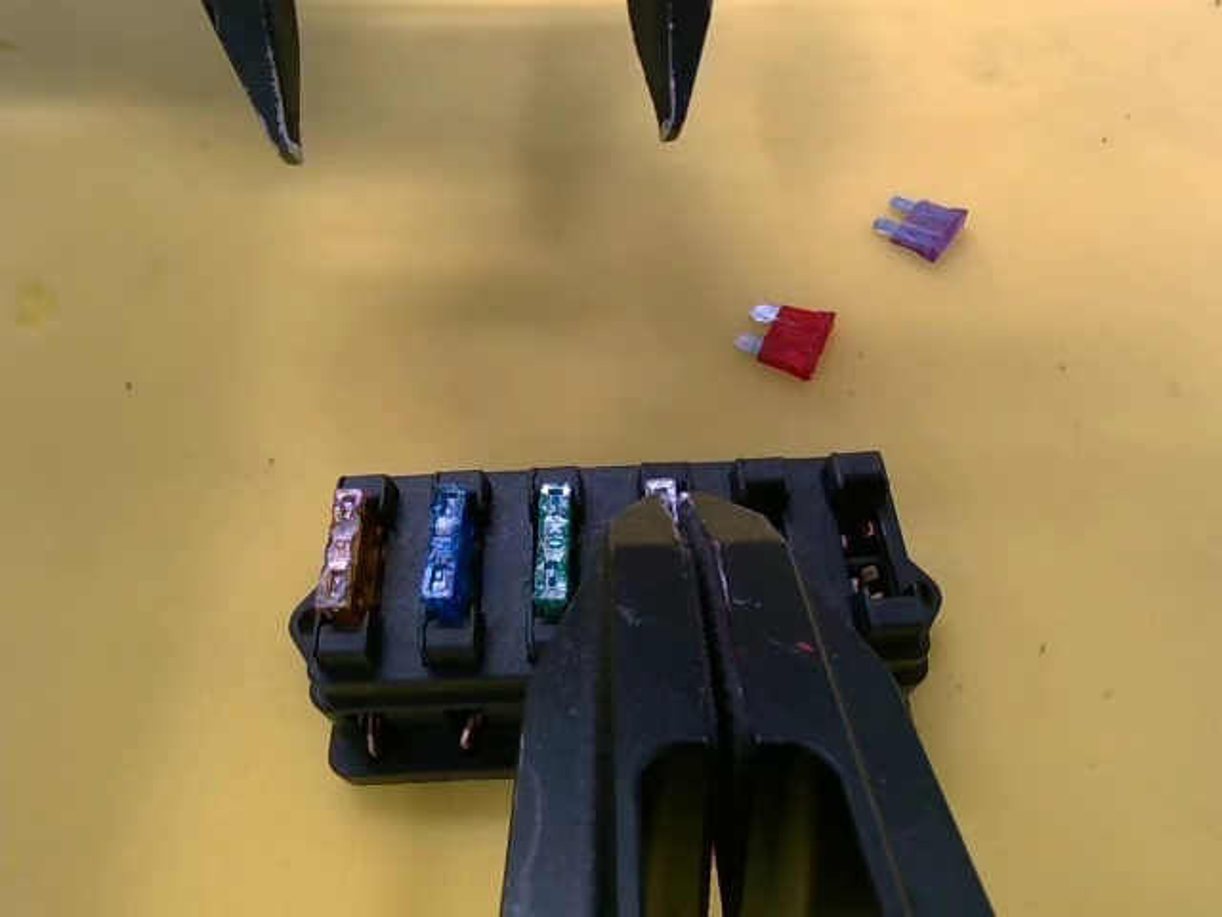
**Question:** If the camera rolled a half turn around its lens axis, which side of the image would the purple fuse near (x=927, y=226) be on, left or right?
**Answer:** Left

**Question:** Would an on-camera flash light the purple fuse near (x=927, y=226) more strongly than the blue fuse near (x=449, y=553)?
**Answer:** No

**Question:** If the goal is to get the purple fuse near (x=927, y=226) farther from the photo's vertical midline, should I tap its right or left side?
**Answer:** Left

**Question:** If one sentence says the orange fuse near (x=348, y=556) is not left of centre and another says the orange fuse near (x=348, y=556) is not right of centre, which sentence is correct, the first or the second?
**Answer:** The second

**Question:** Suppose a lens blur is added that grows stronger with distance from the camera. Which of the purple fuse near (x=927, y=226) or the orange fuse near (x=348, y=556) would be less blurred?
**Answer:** The orange fuse

